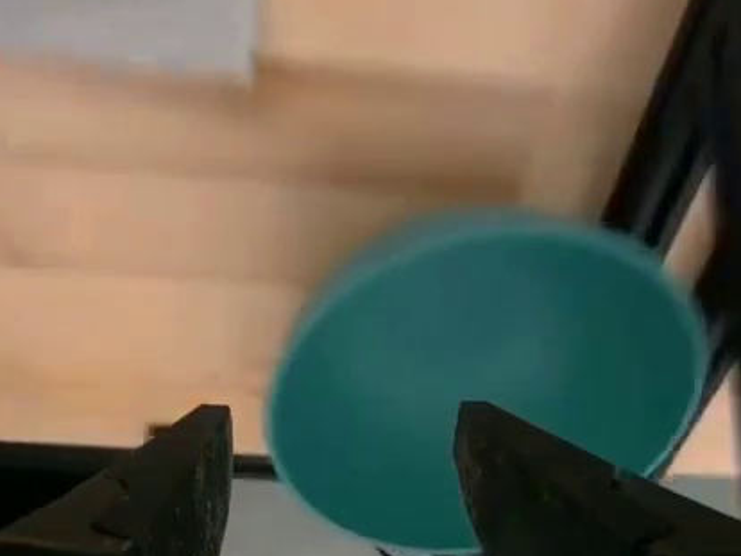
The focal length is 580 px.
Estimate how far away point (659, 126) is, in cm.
20.5
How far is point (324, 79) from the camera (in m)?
0.200
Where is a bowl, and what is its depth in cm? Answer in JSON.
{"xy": [489, 379], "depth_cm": 25.2}
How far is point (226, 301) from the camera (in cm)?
24.8
